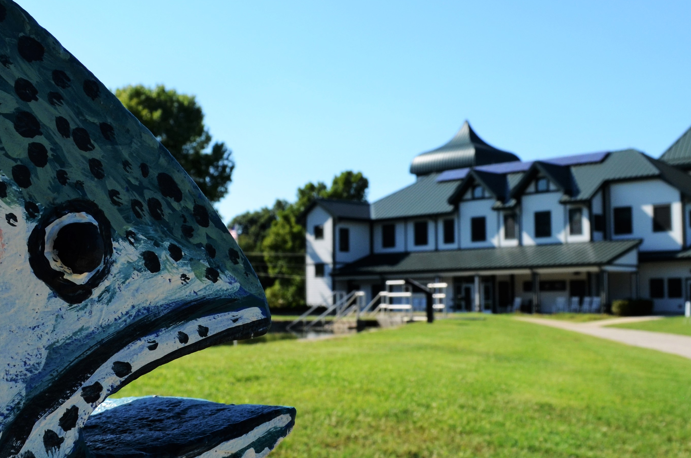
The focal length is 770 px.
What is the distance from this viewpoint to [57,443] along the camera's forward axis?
2.92 ft

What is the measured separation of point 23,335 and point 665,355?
19829 millimetres

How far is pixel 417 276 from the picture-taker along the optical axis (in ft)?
134

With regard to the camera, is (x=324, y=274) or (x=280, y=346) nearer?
(x=280, y=346)

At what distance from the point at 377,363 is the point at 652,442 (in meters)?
4.84

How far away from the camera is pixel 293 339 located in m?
22.4

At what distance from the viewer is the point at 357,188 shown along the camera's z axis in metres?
53.9

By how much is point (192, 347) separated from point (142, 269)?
12 cm

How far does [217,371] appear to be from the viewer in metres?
10.5

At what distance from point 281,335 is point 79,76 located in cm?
2542

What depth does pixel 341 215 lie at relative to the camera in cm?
4300

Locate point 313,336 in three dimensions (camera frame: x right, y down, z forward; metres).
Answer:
(-1.04, 3.48, 24.64)

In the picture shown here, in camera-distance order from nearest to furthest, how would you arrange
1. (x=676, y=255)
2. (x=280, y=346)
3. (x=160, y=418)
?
(x=160, y=418), (x=280, y=346), (x=676, y=255)

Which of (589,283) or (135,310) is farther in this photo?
(589,283)

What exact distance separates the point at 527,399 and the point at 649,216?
99.7 feet

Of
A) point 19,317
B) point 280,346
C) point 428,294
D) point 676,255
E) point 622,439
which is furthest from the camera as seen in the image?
point 676,255

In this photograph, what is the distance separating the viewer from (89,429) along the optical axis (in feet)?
3.61

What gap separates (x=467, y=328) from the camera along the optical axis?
22313mm

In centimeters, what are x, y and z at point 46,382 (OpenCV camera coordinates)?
(-35, 18, 87)

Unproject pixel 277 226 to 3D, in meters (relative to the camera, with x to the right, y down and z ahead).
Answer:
(-4.29, -0.17, 47.44)

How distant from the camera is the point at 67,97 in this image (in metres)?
0.98

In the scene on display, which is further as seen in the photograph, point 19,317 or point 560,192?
point 560,192

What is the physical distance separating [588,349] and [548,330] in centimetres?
556
